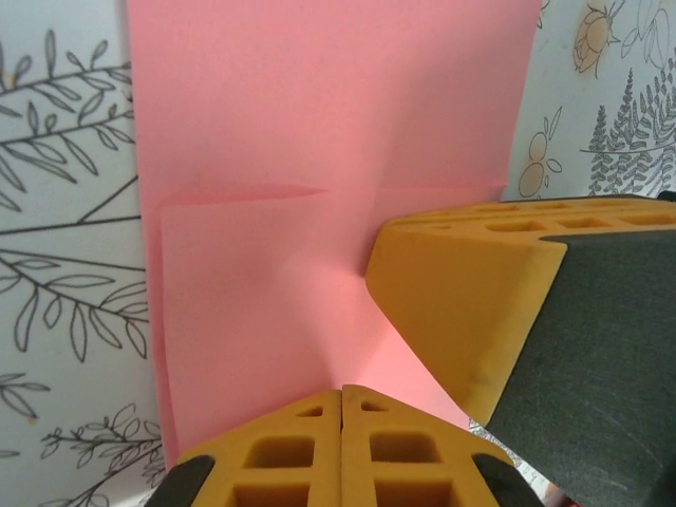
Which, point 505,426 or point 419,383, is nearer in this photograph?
point 505,426

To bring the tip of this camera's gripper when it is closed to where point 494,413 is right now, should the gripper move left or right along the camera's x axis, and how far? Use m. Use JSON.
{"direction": "right", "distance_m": 0.026}

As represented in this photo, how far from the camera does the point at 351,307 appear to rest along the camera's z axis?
9.9 centimetres

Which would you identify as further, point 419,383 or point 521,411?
point 419,383

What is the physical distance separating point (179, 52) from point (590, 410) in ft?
0.284

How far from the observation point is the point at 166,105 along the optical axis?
63 mm

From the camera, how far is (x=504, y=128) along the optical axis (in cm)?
11.3

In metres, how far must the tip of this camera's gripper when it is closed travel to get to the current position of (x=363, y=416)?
0.019

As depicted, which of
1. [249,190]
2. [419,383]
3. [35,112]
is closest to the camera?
[35,112]

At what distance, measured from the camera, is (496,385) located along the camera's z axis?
7.1 cm

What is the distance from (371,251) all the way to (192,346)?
4.4cm

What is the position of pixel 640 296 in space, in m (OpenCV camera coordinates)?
(0.047, 0.006, 0.062)

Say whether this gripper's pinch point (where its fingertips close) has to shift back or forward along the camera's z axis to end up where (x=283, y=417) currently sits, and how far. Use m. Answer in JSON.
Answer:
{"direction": "back", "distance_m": 0.017}

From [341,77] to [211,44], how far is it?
0.083 feet

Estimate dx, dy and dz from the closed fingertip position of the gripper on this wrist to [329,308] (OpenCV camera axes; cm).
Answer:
(-0.3, -2.2, 0.2)

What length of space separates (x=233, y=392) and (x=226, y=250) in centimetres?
3.2

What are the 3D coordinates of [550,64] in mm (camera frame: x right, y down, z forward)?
(61, -53, 116)

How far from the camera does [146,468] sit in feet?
0.268

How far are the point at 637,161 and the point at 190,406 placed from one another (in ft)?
0.629

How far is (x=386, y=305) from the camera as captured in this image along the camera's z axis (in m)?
0.090

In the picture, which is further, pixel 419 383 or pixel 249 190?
pixel 419 383

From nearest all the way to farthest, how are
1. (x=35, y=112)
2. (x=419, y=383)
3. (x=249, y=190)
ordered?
(x=35, y=112), (x=249, y=190), (x=419, y=383)

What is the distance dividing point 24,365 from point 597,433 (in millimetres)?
92

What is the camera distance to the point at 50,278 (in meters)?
0.061

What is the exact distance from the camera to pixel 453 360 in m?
0.075

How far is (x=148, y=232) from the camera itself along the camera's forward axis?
0.221ft

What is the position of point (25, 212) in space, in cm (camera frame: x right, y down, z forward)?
(-4.3, -0.6, 5.7)
